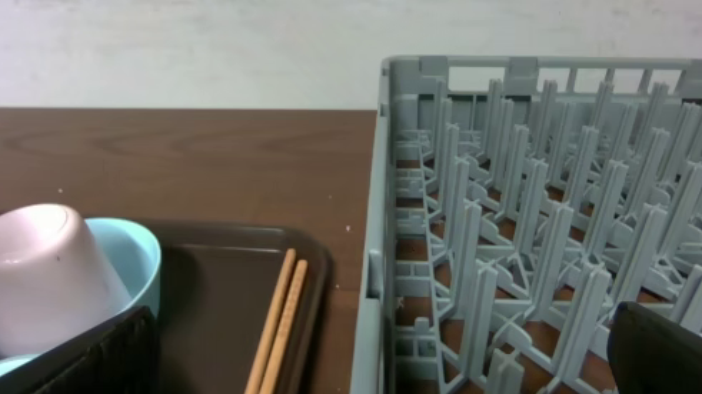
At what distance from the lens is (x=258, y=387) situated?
0.884 feet

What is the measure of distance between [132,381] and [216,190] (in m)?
0.380

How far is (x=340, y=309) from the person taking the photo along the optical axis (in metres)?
0.326

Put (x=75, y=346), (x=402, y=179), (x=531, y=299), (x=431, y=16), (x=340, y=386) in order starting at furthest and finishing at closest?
(x=431, y=16) → (x=402, y=179) → (x=531, y=299) → (x=340, y=386) → (x=75, y=346)

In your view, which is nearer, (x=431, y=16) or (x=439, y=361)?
(x=439, y=361)

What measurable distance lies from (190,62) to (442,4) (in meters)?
0.322

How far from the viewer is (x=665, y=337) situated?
7.7 cm

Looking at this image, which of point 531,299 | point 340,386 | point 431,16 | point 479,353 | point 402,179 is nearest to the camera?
point 479,353

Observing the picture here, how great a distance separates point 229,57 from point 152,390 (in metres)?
0.545

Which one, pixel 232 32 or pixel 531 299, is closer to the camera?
pixel 531 299

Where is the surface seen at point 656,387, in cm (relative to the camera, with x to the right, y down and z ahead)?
(5.4, 3.4, 8.0)

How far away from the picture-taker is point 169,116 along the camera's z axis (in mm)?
610

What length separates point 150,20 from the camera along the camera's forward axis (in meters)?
0.569

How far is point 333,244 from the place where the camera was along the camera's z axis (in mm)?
385

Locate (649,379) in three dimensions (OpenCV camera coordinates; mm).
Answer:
(54, 33, 82)

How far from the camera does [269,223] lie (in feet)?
1.349

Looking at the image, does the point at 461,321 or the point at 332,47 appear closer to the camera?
the point at 461,321

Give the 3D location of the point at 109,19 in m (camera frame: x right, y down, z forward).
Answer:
(-0.297, -0.220, 0.573)

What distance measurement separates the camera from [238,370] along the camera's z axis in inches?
11.22

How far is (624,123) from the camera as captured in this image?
1.426ft

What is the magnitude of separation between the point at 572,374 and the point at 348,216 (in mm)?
221

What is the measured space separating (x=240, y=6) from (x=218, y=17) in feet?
0.108

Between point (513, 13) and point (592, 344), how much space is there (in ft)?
1.295
